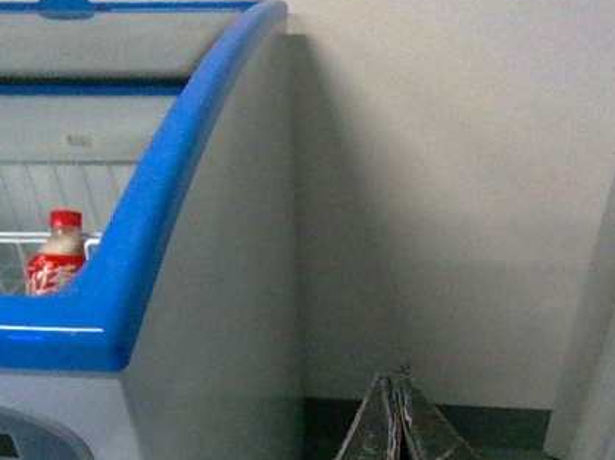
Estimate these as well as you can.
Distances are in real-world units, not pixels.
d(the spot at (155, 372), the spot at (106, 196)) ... 56.1 cm.
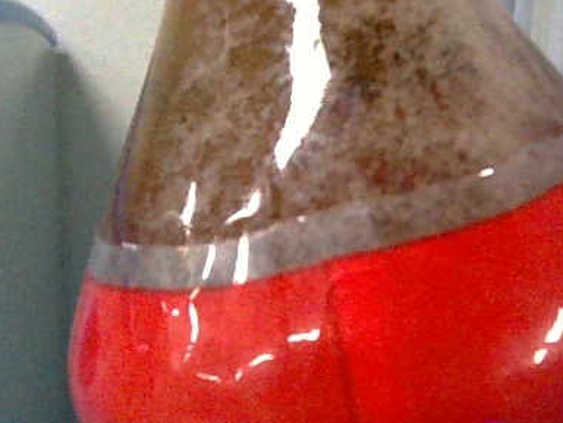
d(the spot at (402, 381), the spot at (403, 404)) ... 0.3 cm.
